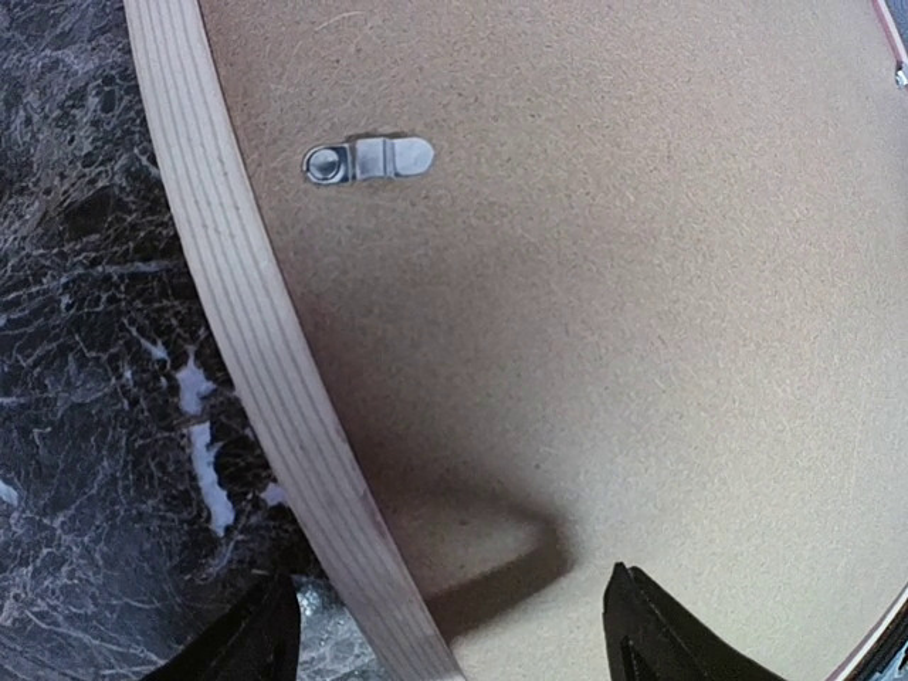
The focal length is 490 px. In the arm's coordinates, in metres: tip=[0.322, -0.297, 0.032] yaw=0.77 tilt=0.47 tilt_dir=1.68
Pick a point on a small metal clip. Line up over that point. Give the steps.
Small metal clip: at (366, 156)
Going straight down, the gripper lands at: (447, 591)
Gap right in the image ≈ -0.015 m
Gap up in the image ≈ 0.088 m
Image right, in the arm's axes = (cos(yaw), sin(yaw)) = (cos(0.77), sin(0.77)) = (0.718, 0.696)
Image up, in the arm's axes = (-sin(yaw), cos(yaw)) = (-0.696, 0.718)
Move = gap right × image right + gap up × image up = -0.015 × (0.718, 0.696) + 0.088 × (-0.696, 0.718) = (-0.072, 0.053) m
New position = tip + move = (0.322, -0.297) + (-0.072, 0.053) = (0.250, -0.244) m
Distance to move = √((-0.072)² + 0.053²) = 0.089 m
Lined up before moving (within 0.02 m)? 0.089 ≥ 0.02, so no
